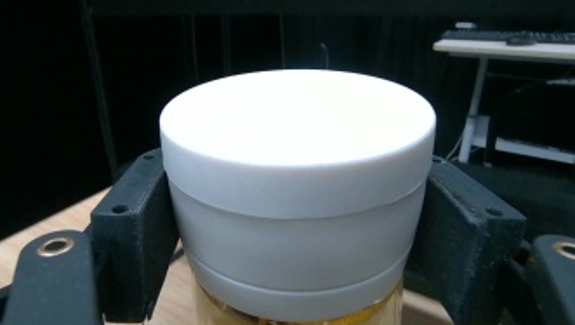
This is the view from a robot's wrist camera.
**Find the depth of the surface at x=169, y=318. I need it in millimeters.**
319mm

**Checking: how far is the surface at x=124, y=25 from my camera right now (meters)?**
1.181m

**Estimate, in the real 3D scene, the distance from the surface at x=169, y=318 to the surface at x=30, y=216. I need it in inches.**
39.0in

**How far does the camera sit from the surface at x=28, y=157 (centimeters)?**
100.8cm

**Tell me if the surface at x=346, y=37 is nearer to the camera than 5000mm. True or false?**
true

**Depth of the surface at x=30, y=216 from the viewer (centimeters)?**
105.7cm

